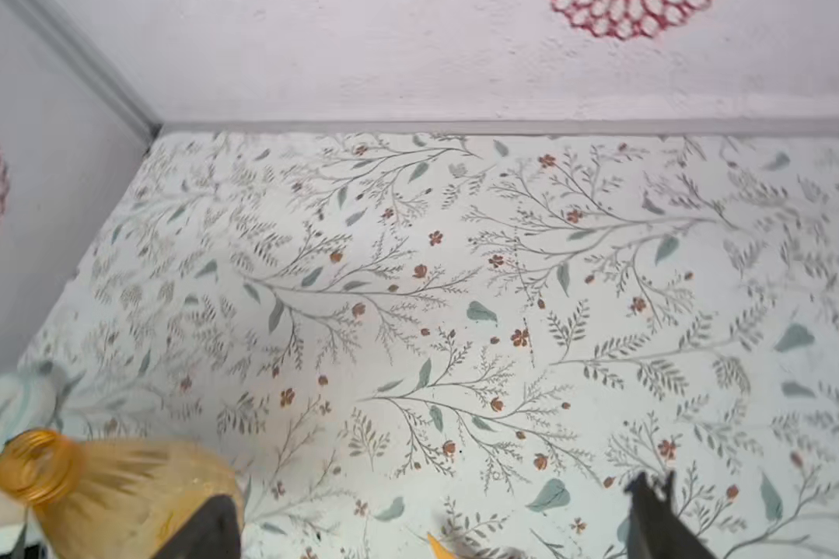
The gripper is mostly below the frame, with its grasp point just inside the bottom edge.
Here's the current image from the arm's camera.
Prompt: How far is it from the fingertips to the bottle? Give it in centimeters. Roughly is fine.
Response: 25 cm

